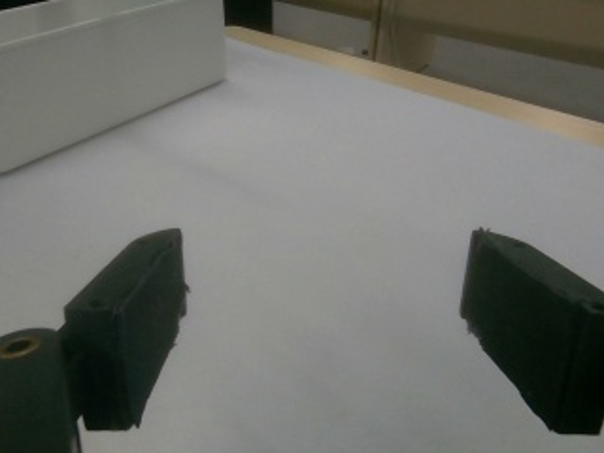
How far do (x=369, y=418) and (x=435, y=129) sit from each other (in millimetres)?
273

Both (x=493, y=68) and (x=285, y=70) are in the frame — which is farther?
(x=493, y=68)

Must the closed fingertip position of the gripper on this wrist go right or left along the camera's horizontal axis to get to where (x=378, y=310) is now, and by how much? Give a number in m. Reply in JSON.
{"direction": "right", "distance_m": 0.038}

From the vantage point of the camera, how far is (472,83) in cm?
205.5

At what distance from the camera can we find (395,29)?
5.732 ft

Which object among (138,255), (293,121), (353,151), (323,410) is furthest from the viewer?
(293,121)

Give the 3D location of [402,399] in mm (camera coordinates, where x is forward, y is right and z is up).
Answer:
(191, 47, -80)

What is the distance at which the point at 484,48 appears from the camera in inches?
86.21

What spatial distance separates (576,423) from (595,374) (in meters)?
0.010

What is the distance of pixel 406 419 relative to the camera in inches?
7.26

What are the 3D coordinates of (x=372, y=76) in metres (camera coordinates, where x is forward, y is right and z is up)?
(0.520, 0.089, 0.189)

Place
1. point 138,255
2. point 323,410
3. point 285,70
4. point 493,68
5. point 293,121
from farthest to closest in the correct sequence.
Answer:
point 493,68 > point 285,70 > point 293,121 > point 323,410 > point 138,255

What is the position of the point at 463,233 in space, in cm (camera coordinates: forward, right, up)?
(27.3, 10.6, -0.4)

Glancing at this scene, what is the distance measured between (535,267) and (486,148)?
0.299 meters

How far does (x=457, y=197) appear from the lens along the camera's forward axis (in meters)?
0.301

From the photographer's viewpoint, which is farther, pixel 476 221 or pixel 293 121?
pixel 293 121

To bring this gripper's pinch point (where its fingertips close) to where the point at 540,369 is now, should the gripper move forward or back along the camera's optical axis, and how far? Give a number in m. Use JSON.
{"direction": "back", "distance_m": 0.036}

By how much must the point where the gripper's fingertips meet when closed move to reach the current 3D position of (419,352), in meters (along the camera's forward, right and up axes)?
(0.097, 0.055, -0.057)

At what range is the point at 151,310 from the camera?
73 millimetres

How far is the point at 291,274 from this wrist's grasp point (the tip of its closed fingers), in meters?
0.137

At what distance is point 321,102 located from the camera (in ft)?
1.359

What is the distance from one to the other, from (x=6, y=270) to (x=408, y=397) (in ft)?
0.806

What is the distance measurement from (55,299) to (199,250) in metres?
0.087

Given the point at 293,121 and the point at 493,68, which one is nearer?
the point at 293,121

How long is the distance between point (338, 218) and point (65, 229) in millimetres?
189

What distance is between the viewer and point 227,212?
0.950 feet

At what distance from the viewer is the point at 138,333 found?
68 millimetres
